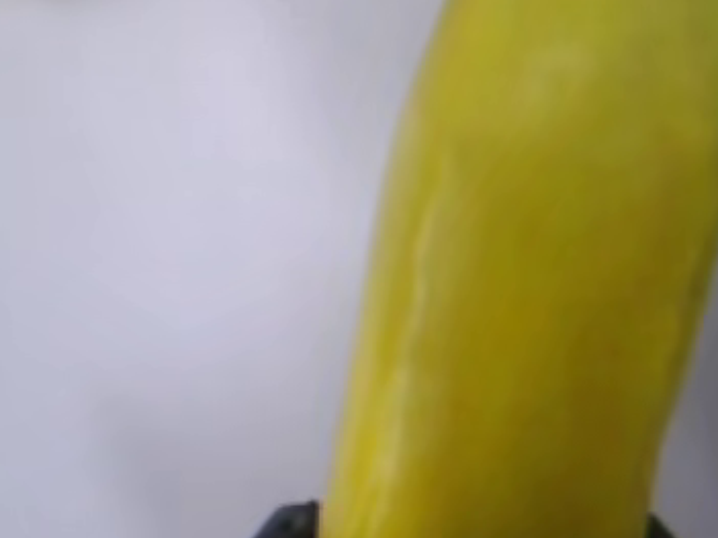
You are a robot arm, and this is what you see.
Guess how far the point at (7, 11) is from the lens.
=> 150 mm
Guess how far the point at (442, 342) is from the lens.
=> 86 mm
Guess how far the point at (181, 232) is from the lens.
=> 154 mm
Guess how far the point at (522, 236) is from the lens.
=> 83 mm
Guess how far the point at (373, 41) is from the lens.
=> 143 mm
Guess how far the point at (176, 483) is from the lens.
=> 164 mm
